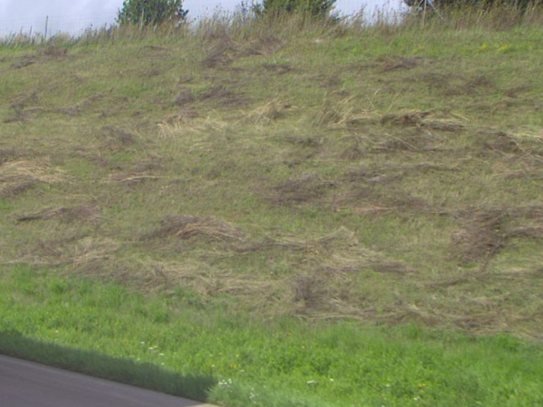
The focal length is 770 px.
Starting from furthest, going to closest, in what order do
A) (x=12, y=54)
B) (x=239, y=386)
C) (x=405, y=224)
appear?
(x=405, y=224), (x=239, y=386), (x=12, y=54)

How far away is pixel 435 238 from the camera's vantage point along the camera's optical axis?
1524 cm

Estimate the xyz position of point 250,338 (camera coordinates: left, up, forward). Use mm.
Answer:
(374, -2164, 12738)

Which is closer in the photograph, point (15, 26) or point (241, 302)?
point (15, 26)

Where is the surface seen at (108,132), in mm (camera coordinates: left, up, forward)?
(5015, 2101, 23180)

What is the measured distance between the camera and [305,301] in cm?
1400

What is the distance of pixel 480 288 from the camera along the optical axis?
1363 centimetres

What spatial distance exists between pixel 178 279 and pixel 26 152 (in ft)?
31.4

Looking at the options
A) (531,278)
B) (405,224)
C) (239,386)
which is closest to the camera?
(239,386)

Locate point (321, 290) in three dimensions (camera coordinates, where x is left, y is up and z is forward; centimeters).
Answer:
(-85, -153, 1415)

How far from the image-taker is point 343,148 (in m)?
19.5

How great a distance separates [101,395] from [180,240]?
8.75m

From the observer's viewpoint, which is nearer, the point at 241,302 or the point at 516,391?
the point at 516,391

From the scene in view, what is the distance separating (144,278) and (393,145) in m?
7.15

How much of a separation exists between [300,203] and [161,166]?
468cm

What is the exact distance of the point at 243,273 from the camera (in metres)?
15.1

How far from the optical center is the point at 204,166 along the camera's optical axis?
19880 mm

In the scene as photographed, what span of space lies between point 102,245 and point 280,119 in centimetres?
727

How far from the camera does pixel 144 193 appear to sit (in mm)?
18861

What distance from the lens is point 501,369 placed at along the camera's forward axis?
1131cm

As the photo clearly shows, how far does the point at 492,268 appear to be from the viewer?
46.2 feet

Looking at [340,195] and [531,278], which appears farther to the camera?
[340,195]

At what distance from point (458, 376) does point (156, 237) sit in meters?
7.85
